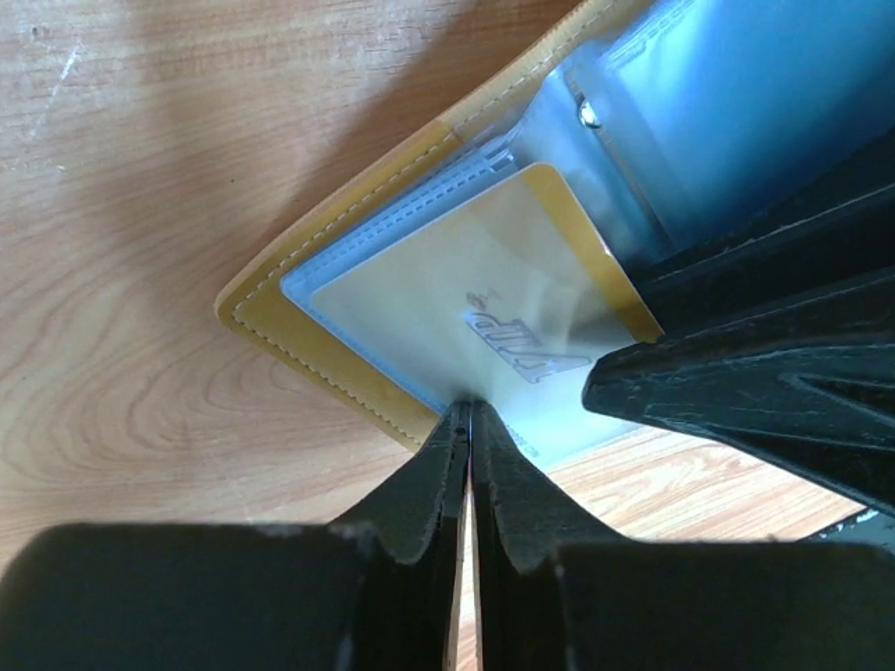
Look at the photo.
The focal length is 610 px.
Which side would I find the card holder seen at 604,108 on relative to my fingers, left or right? right
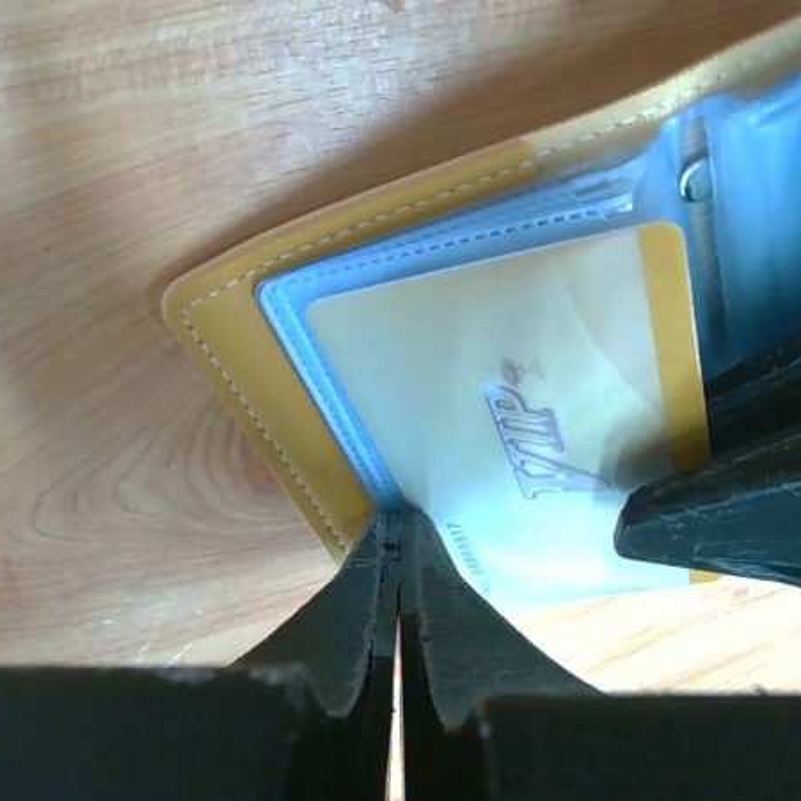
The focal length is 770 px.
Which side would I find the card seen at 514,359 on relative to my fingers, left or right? right
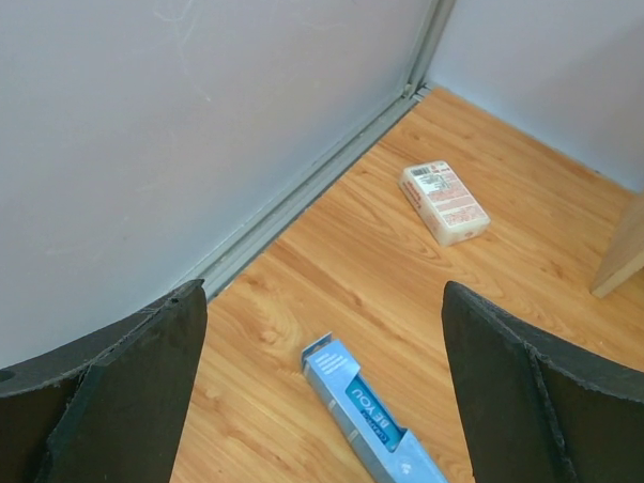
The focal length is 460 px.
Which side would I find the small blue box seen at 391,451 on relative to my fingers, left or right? right
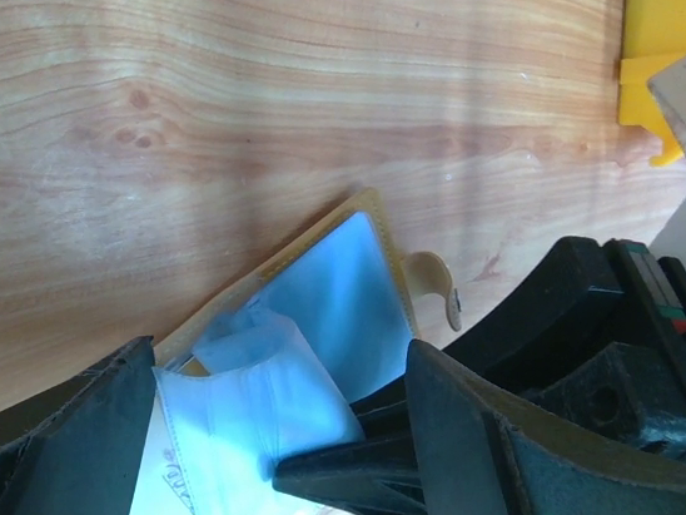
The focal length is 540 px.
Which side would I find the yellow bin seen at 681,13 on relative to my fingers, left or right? right
